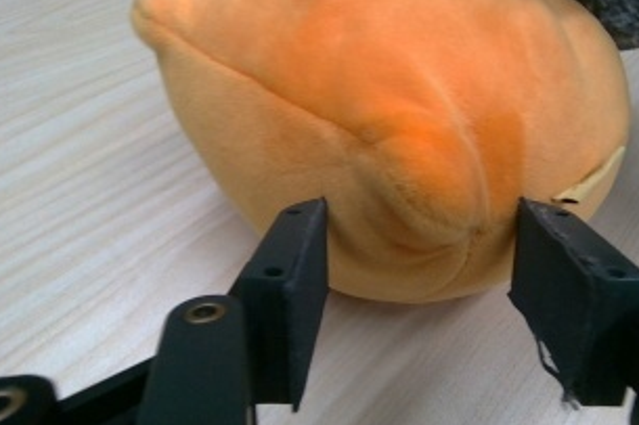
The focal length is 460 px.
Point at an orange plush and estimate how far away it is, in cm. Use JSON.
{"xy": [403, 91], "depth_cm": 10.3}
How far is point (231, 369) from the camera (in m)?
0.056
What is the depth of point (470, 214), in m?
0.092
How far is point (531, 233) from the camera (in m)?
0.093
